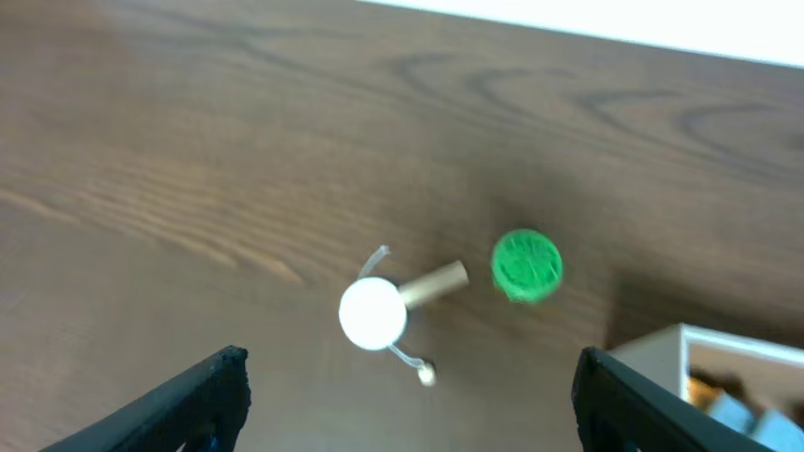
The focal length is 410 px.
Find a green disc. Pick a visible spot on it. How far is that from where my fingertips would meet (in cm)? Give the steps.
Where the fingertips would meet: pixel (402, 371), depth ≈ 9.5 cm
Green disc: pixel (525, 258), depth ≈ 30.8 cm
Ahead = object depth - fingertip depth = 30.8 - 9.5 = 21.3 cm
Right of the fingertips ≈ 9.1 cm
Down from the fingertips ≈ -1.0 cm
Total distance = √(ahead² + right² + down²) = √(21.3² + 9.1² + (-1.0)²) = 23.2 cm
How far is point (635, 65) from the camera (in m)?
0.423
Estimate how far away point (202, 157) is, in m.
0.388
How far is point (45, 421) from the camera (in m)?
0.290
